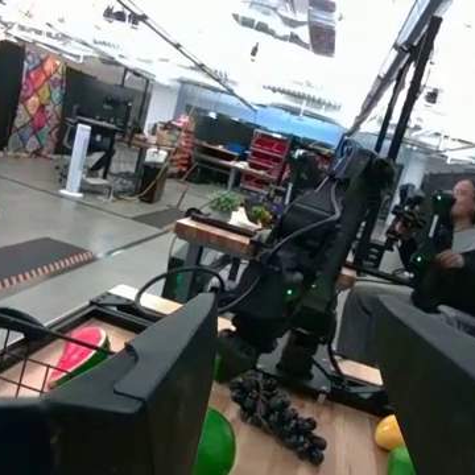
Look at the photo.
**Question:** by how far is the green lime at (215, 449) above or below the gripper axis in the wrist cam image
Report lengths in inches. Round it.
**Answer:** Down by 12 inches.

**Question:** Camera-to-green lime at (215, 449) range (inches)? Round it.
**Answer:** ~18 inches.

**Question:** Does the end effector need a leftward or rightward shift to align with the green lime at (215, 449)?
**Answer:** Left.

